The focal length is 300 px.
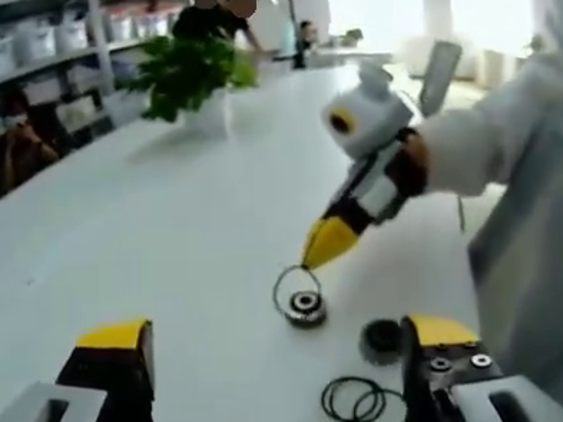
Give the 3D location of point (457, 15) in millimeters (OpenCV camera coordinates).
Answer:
(2827, -2973, 3448)

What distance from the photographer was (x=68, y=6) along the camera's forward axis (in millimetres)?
1609

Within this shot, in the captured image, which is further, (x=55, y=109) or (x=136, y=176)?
(x=55, y=109)

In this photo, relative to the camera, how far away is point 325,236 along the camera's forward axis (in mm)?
239

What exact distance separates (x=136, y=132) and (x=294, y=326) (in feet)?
3.319

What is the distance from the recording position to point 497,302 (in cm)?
25.4

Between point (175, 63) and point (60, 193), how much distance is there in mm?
455

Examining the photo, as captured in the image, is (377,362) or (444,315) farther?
(444,315)

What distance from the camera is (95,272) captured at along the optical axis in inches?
14.46

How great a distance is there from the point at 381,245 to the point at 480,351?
0.283m

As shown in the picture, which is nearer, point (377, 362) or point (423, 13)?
point (377, 362)

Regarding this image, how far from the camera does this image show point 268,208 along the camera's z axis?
0.463 m

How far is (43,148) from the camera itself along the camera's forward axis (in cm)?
122.4

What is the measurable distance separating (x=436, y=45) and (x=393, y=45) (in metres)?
3.828

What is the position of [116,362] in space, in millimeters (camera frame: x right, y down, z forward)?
(-50, 49, 77)

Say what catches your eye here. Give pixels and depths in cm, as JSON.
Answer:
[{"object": "plant", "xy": [186, 73], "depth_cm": 68.7}]

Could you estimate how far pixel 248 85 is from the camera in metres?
0.784

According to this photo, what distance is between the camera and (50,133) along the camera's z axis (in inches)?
55.96
